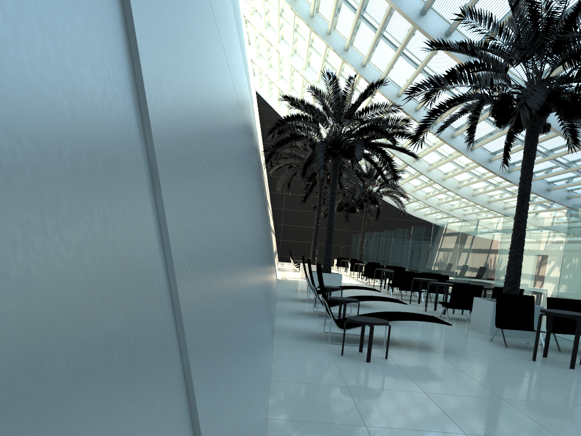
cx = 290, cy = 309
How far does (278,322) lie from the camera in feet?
29.5

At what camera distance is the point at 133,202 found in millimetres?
1083

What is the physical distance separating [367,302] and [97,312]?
43.4 feet

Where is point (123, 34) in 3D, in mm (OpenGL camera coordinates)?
(-403, 666, -1197)

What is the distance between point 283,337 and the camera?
754 cm

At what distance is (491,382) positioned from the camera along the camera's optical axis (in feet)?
19.1

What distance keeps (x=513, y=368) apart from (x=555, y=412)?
1984 mm

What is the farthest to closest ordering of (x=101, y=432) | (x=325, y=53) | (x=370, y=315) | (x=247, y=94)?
(x=325, y=53), (x=247, y=94), (x=370, y=315), (x=101, y=432)

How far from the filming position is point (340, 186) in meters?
22.6

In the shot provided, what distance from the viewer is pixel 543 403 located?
514cm

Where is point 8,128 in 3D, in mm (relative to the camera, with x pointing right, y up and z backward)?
(-341, 220, -599)

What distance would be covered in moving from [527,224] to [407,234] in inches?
453

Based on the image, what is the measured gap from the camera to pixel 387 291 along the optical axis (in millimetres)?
18634

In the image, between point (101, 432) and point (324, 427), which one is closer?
point (101, 432)

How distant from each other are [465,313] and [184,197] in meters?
12.9

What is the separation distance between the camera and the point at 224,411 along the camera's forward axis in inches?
72.8

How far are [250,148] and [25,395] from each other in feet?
28.3

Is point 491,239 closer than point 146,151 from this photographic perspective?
No

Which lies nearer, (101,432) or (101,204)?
(101,432)

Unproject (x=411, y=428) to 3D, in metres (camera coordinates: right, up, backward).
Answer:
(0.99, -0.97, -4.04)

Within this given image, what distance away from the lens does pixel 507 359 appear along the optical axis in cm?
740

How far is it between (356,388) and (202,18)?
3.53m

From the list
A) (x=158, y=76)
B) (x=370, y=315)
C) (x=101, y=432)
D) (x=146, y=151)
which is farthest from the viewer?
(x=370, y=315)
